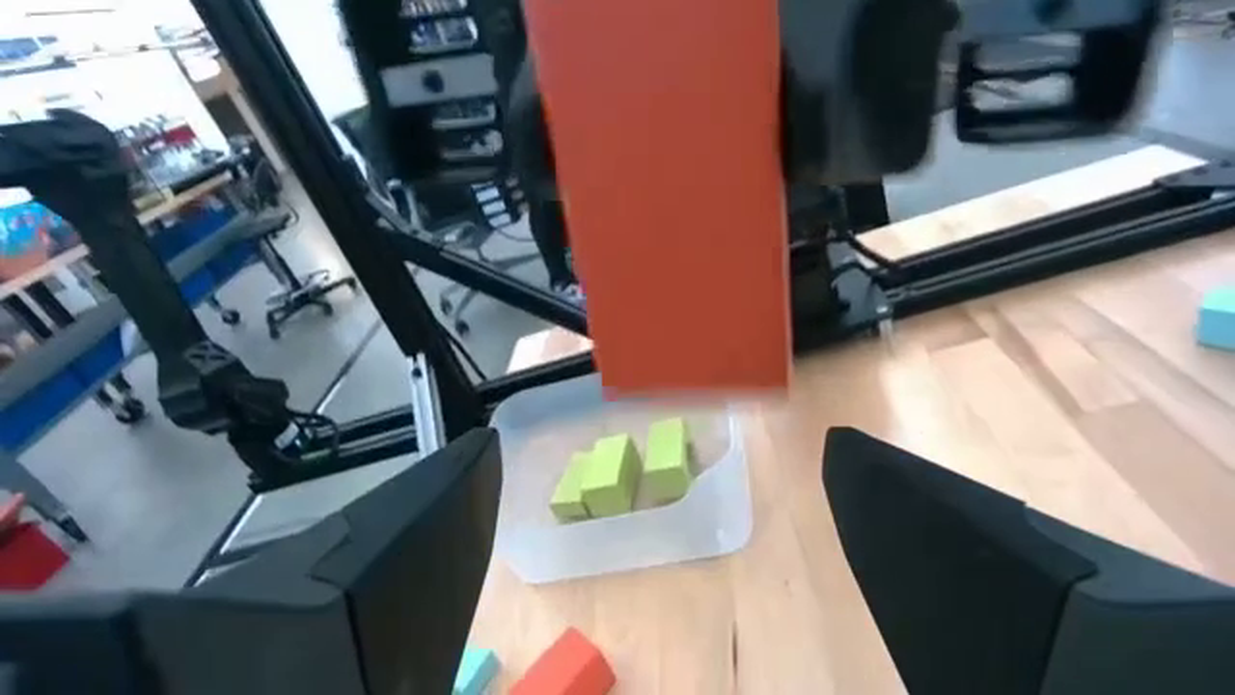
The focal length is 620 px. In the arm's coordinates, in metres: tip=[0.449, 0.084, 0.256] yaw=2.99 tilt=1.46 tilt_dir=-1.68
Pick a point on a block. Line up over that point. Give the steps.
Block: pixel (664, 194)
Where the gripper would land: (675, 445)
Gap right in the picture ≈ 0.013 m
Gap up in the picture ≈ -0.005 m, after correcting for the viewing angle (in raw pixels, the point is above the landing spot)
Picture right, in the arm's axes = (cos(yaw), sin(yaw)) = (cos(2.99), sin(2.99)) = (-0.989, 0.151)
Picture up, in the arm's axes = (-sin(yaw), cos(yaw)) = (-0.151, -0.989)
Move = gap right × picture right + gap up × picture up = 0.013 × (-0.989, 0.151) + (-0.005) × (-0.151, -0.989) = (-0.012, 0.007) m
New position = tip + move = (0.449, 0.084) + (-0.012, 0.007) = (0.437, 0.091) m
Distance to move = √((-0.012)² + 0.007²) = 0.014 m
Lined up before the move (within 0.02 m)? 0.014 < 0.02, so yes
